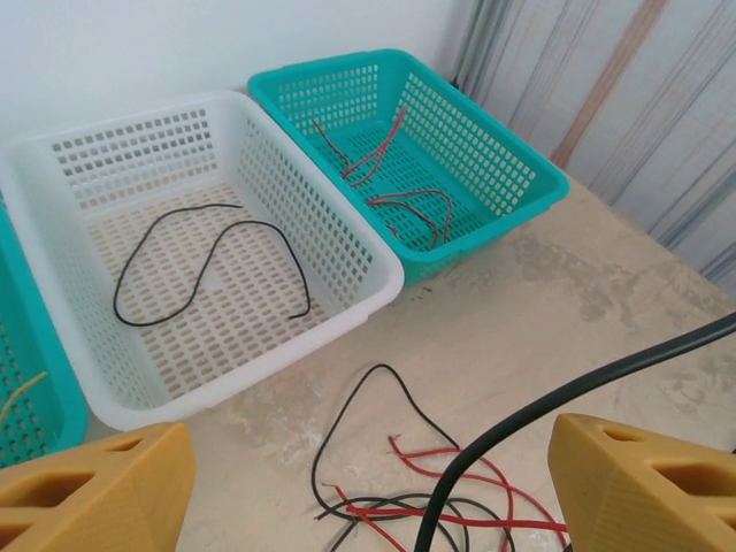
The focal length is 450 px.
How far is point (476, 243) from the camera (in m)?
0.44
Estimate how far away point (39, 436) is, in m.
0.37
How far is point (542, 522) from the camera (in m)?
0.39
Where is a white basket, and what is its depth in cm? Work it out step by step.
Position in the image: (380, 276)
Endpoints: (45, 304), (328, 182)
Size in the image = sqrt((328 - 45)^2 + (304 - 182)^2) = 308 px
Real size: about 26.4 cm
Depth = focal length * real size / size in the image = 450 * 26.4 / 308 = 38.6 cm
